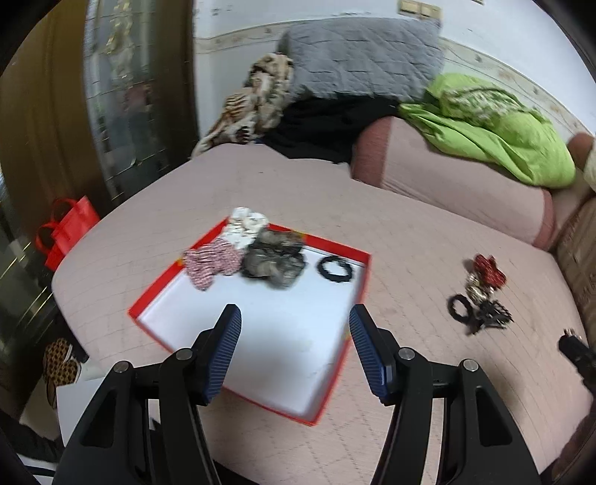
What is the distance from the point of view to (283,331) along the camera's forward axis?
270 mm

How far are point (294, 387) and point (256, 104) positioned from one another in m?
0.84

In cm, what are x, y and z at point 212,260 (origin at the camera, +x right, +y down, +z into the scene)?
(-12.1, 1.6, 31.5)

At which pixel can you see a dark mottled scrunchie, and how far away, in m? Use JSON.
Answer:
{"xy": [273, 261], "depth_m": 0.293}

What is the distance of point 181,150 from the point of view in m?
1.00

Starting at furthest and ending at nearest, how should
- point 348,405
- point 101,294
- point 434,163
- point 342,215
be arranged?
point 434,163
point 342,215
point 101,294
point 348,405

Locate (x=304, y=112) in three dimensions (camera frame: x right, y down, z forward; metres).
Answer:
(0.028, -0.472, 0.689)

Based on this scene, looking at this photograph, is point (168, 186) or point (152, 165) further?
point (152, 165)

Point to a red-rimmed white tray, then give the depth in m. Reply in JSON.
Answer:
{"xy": [260, 336], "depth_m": 0.262}

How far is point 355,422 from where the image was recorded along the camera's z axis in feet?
0.62

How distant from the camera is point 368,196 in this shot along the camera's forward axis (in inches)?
22.52

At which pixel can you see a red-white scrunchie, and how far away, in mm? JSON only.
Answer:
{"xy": [210, 263], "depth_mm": 311}

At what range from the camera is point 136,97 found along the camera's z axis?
2.083 ft

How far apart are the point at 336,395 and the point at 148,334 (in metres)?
0.25

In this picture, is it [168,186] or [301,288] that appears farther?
[168,186]

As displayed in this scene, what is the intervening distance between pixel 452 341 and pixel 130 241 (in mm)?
615

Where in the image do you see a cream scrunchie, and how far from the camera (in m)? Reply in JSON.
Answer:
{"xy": [246, 224], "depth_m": 0.377}

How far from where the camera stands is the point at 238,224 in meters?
0.38

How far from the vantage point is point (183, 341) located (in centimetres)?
24.3

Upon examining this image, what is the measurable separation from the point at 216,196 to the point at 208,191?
39 mm

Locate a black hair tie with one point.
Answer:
(334,269)

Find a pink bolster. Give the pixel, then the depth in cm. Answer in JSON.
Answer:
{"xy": [447, 175], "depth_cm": 54.3}

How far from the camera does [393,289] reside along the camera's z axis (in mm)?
340
